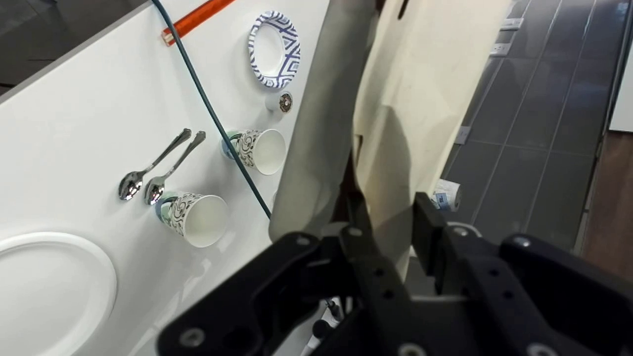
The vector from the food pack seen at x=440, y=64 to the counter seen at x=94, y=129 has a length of 53.8 cm.
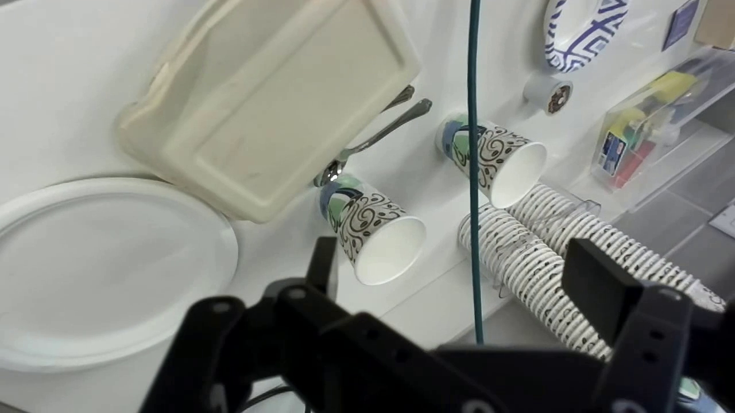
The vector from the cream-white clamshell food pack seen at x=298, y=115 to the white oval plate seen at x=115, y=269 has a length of 23.3 cm.
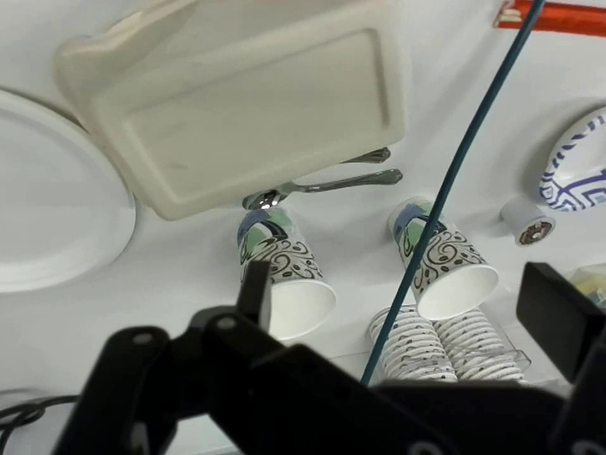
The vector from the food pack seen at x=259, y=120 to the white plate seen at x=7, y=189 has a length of 22.5 cm.
